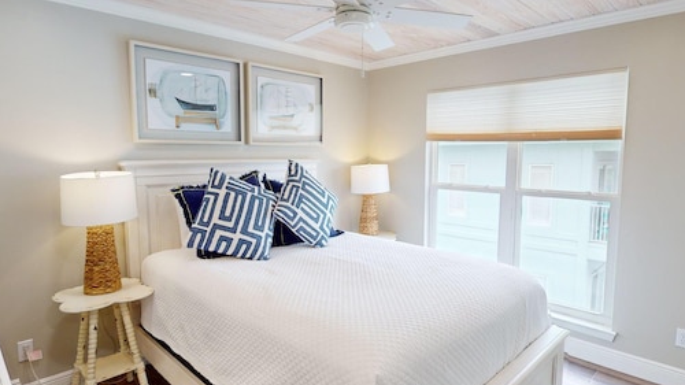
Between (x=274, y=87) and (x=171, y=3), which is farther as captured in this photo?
(x=274, y=87)

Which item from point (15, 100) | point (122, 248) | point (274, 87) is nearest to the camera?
point (15, 100)

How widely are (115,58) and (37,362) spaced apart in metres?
1.88

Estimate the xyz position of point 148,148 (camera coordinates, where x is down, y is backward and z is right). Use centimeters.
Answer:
(-30, -271, -131)

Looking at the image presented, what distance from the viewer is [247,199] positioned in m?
2.45

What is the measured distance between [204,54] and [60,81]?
0.91 meters

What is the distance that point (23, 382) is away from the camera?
232cm

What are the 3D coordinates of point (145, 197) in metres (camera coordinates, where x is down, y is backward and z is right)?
(0.04, -2.63, -1.29)

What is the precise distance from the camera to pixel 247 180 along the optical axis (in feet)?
9.16

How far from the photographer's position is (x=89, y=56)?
243 centimetres

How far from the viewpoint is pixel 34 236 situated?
2309mm

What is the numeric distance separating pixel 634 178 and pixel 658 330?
3.21ft

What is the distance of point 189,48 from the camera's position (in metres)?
2.83

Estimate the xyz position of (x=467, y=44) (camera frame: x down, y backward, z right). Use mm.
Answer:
(-1216, -3234, 1033)

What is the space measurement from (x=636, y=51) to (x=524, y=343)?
1978mm

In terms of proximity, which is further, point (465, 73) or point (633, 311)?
point (465, 73)

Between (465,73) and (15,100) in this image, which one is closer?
(15,100)

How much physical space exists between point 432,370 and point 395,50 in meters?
2.87

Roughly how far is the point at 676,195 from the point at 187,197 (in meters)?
3.05

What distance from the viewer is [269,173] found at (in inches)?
128

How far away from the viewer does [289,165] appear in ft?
9.42

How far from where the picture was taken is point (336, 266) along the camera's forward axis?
218 cm

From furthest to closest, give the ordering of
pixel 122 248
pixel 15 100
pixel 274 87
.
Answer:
1. pixel 274 87
2. pixel 122 248
3. pixel 15 100
